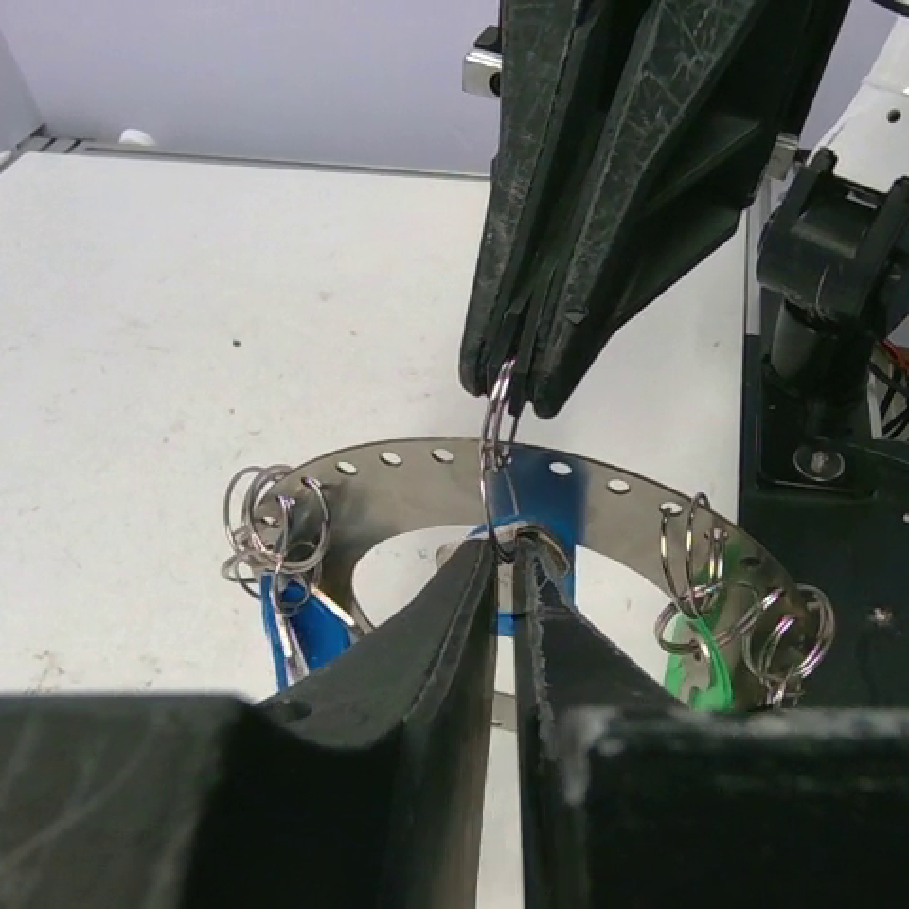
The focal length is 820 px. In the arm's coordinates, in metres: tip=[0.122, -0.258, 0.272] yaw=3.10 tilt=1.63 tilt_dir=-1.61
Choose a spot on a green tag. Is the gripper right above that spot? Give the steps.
Green tag: at (705, 654)
Going straight down, the gripper lands: below the picture
Error right in the picture: about 0.040 m
Error up in the picture: about -0.001 m
Picture right, in the arm's axes = (cos(yaw), sin(yaw)) = (cos(3.10), sin(3.10)) = (-0.999, 0.042)
Picture up, in the arm's axes = (-sin(yaw), cos(yaw)) = (-0.042, -0.999)
Move = error right * picture right + error up * picture up = 0.040 * (-0.999, 0.042) + (-0.001) * (-0.042, -0.999) = (-0.040, 0.003) m
Goal = tip + move = (0.122, -0.258) + (-0.040, 0.003) = (0.082, -0.255) m
Distance to move = sqrt((-0.040)^2 + 0.003^2) = 0.040 m
Lined up (within 0.02 m)? 0.040 >= 0.02, so no
